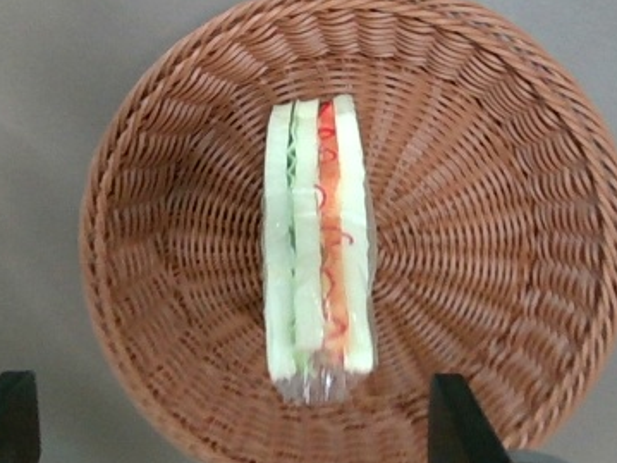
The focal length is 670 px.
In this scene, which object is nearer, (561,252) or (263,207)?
(263,207)

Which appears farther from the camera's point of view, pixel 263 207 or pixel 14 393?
pixel 263 207

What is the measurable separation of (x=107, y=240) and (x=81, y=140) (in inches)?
2.92

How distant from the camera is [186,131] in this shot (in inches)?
14.87

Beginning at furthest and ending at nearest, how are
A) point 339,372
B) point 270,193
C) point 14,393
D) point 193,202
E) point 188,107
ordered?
point 193,202
point 188,107
point 270,193
point 339,372
point 14,393

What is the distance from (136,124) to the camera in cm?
34.0

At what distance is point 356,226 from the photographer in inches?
12.56

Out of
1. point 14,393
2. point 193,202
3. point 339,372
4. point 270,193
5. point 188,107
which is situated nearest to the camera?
point 14,393

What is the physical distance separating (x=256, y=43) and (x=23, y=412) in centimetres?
24.3

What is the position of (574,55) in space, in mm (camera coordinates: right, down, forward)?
(152, -100, 377)

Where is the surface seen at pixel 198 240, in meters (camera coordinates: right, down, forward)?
(-0.066, 0.005, 0.402)

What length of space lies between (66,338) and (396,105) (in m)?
0.258

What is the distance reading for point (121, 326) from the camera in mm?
379

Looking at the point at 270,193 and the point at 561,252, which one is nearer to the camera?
the point at 270,193

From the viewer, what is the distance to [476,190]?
1.260 ft

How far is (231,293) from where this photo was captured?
409 millimetres

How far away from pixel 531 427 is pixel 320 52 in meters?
0.237

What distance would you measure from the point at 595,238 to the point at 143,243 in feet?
0.821

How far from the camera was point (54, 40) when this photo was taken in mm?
382

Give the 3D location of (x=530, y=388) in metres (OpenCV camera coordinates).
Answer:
(0.124, 0.087, 0.386)

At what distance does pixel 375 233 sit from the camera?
0.350 m

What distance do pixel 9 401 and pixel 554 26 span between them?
34.5 cm

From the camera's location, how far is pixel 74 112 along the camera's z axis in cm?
39.4
